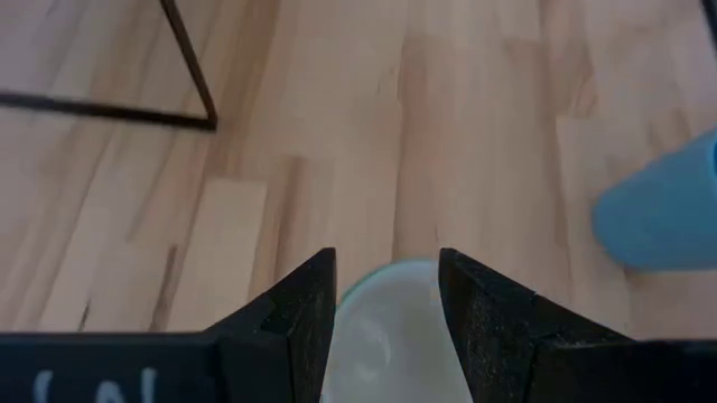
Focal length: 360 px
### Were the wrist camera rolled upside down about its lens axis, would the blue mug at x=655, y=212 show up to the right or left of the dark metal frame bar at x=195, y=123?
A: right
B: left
B

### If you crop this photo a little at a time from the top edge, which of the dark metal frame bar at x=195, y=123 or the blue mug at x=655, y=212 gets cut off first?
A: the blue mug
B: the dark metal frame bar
B

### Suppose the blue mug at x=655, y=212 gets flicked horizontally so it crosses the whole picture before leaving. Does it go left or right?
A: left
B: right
A

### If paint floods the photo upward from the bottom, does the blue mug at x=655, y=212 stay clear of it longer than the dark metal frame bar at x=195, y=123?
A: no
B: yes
A

